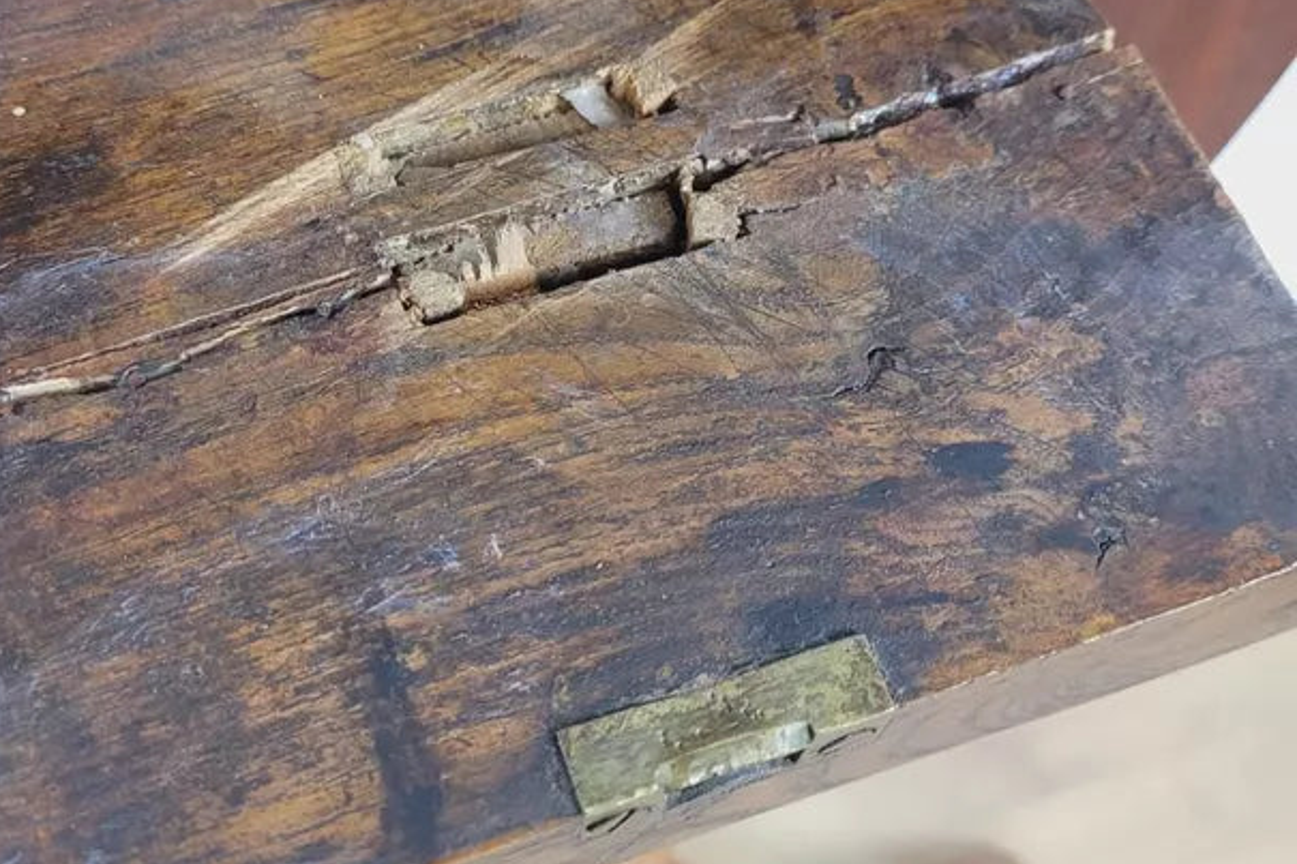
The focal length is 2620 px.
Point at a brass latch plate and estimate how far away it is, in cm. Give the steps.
Position in the image: (721, 730)
Edge pixels: (575, 781), (880, 674)
Size in pixels = √((880 − 575)² + (781 − 674)²) = 323 px
Real size ≈ 4.8 cm
Depth = focal length × real size ÷ size in pixels = 2620 × 4.8 ÷ 323 = 38.9 cm
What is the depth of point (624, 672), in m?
0.393
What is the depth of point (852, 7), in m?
0.458
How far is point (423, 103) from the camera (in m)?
0.449
